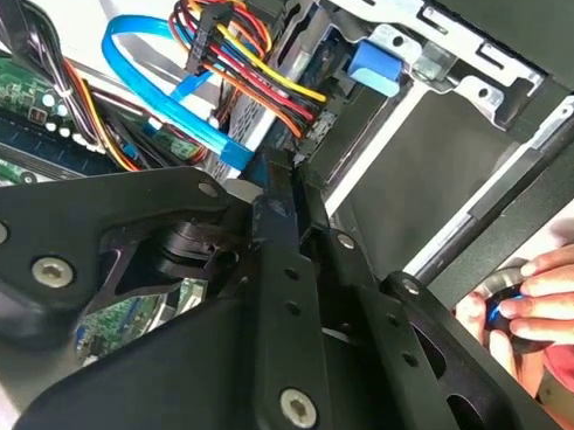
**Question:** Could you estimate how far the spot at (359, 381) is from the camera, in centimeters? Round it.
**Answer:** 8

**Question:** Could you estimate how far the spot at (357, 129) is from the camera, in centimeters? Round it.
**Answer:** 17

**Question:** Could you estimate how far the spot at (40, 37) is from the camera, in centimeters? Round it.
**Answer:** 21

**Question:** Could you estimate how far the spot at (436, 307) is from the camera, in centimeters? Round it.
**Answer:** 12

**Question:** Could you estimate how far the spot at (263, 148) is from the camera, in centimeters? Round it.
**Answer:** 15

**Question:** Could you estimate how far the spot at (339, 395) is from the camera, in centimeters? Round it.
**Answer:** 8

